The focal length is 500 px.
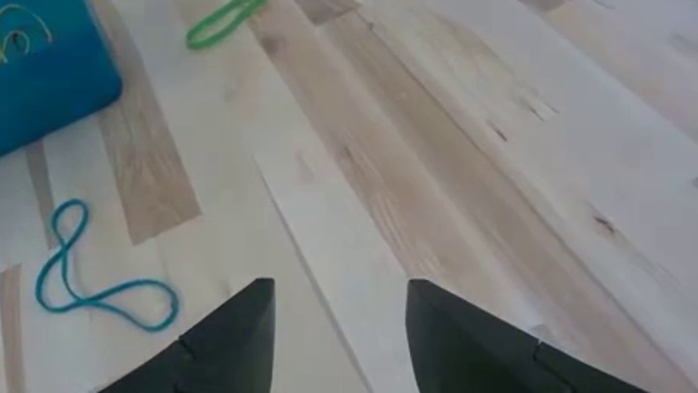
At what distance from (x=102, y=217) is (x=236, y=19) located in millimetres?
194

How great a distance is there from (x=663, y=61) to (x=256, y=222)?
27.0 centimetres

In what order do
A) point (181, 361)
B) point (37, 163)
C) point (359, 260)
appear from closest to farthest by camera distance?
point (181, 361) < point (359, 260) < point (37, 163)

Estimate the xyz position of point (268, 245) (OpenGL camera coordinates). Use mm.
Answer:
(-47, -28, -289)

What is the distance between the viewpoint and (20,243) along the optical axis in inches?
12.00

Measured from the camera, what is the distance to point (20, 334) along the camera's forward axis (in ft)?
0.888

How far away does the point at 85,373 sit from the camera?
25.6cm

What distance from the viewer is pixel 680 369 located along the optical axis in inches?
9.33

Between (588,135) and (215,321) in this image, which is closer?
(215,321)

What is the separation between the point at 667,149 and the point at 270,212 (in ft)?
0.744

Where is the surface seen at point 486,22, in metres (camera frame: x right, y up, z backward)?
(0.096, 0.123, -0.370)

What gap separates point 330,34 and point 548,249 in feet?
0.713

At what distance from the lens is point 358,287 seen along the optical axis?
0.271 metres

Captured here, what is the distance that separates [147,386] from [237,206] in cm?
25.1

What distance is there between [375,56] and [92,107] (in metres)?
0.210

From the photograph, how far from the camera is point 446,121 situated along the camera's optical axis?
325 mm

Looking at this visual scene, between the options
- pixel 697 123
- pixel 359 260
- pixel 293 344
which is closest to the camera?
pixel 293 344

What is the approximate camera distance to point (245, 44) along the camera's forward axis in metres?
0.385

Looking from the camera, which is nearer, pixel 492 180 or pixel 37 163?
pixel 492 180

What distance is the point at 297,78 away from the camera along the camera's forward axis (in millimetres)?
359

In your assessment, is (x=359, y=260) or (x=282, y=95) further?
(x=282, y=95)

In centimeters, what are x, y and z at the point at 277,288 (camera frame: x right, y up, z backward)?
(-4.0, -5.1, -27.4)

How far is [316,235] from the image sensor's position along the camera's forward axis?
28.9cm
